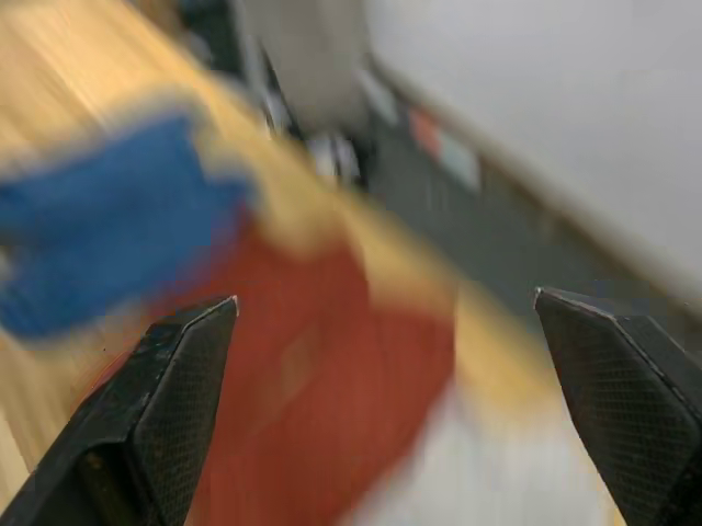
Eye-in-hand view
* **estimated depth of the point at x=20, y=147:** 329 millimeters.
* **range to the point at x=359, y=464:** 203 millimeters.
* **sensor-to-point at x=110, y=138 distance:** 327 millimeters.
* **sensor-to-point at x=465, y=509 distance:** 191 millimeters.
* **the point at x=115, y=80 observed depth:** 380 millimeters.
